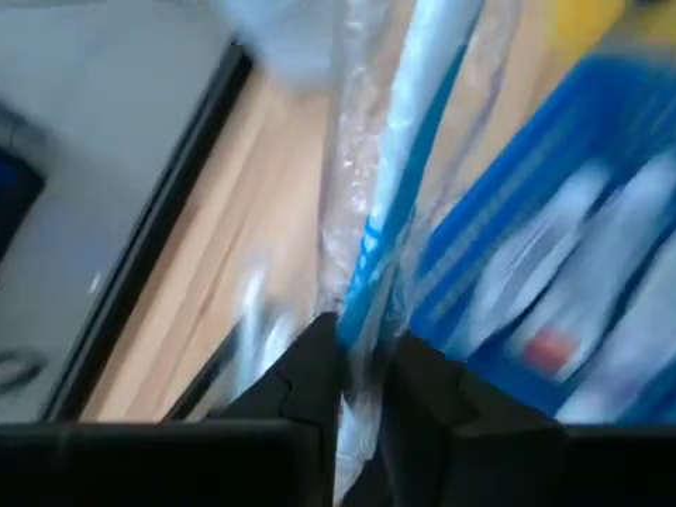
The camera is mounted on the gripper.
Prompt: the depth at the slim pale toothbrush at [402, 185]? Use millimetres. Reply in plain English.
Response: Looks like 84mm.

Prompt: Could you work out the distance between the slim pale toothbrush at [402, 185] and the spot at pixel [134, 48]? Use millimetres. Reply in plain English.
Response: ~2437mm

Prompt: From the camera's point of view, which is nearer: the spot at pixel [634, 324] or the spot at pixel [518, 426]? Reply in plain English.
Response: I'd say the spot at pixel [518, 426].

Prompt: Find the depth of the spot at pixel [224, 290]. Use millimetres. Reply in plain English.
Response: Maybe 306mm.

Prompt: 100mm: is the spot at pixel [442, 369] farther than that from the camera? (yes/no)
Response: no

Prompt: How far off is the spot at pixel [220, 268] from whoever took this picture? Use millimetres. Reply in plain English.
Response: The spot at pixel [220, 268] sits about 315mm away.

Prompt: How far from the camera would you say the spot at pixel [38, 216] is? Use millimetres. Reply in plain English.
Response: The spot at pixel [38, 216] sits about 1943mm away.

